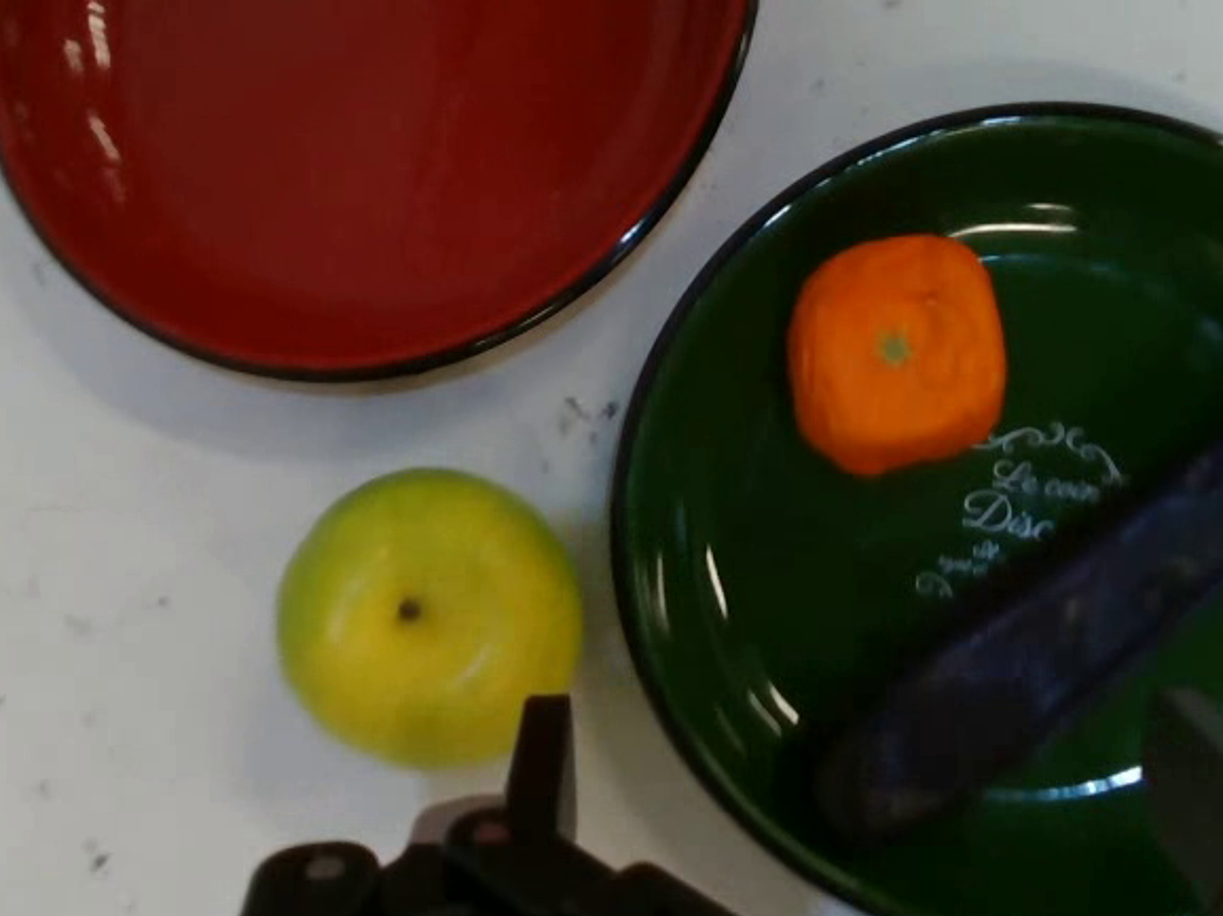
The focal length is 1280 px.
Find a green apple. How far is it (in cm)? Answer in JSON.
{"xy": [428, 614], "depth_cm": 32.5}
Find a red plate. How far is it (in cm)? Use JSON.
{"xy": [343, 170], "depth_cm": 40.7}
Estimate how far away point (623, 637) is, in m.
0.383
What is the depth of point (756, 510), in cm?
37.2
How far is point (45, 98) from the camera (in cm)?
41.0
